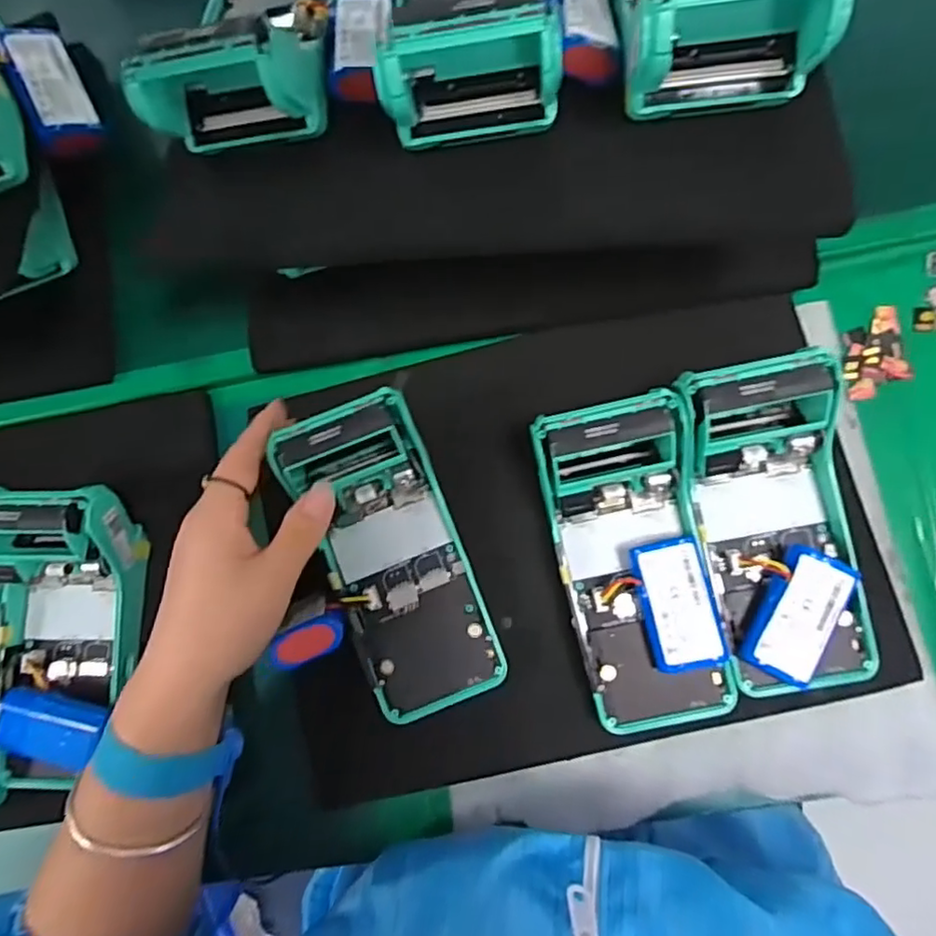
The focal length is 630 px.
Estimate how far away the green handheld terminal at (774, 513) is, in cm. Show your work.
Opposite edges: (754, 363), (801, 691)
Actual size ~ 17.5 cm
Size in pixels = sqrt((801 - 754)**2 + (691 - 363)**2) = 331 px
Depth = focal length * actual size / size in pixels = 630 * 17.5 / 331 = 33.3 cm
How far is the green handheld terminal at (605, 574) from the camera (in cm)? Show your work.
Opposite edges: (605, 404), (666, 728)
Actual size ~ 17.5 cm
Size in pixels = sqrt((666 - 605)**2 + (728 - 404)**2) = 330 px
Depth = focal length * actual size / size in pixels = 630 * 17.5 / 330 = 33.4 cm
